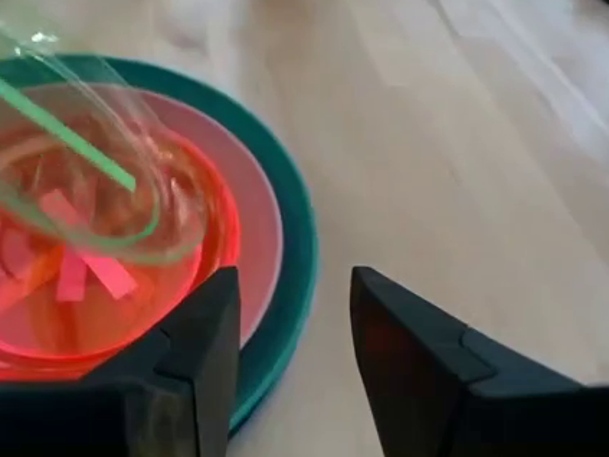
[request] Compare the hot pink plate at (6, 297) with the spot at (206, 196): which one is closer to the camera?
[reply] The hot pink plate at (6, 297)
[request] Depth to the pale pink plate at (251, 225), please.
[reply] 22.3 cm
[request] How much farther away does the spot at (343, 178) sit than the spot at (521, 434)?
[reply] 26.4 cm
